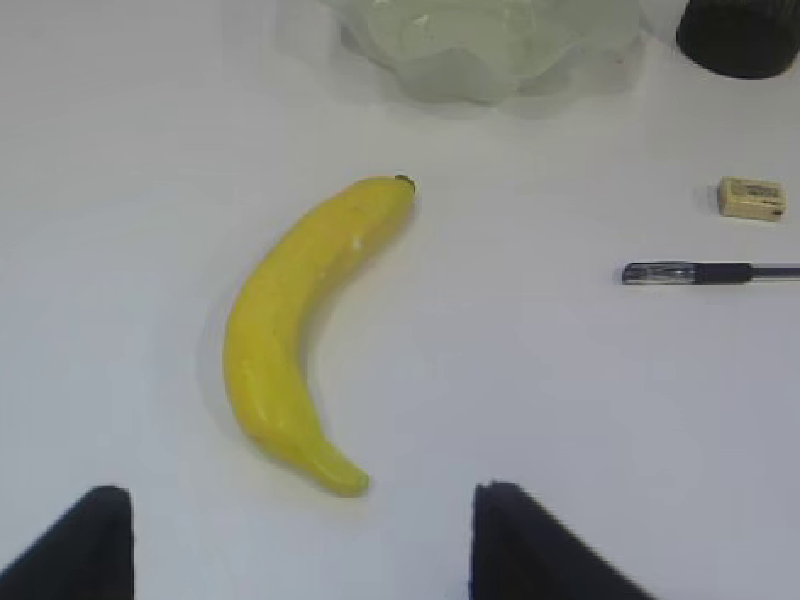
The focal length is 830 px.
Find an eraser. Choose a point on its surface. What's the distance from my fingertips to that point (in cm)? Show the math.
Where the fingertips would meet: at (302, 544), depth: about 12.0 cm
Eraser: at (753, 199), depth: about 47.9 cm
Forward = object depth - fingertip depth = 47.9 - 12.0 = 35.9 cm
Right of the fingertips: about 26.4 cm
Down from the fingertips: about -10.3 cm
Distance = sqrt(forward^2 + right^2 + down^2) = sqrt(35.9^2 + 26.4^2 + (-10.3)^2) = 45.7 cm
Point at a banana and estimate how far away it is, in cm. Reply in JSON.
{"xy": [295, 333], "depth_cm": 40.0}
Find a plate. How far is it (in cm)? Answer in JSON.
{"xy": [485, 22], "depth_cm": 60.8}
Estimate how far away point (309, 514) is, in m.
0.371
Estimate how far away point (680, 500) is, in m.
0.374
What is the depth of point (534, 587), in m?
0.092
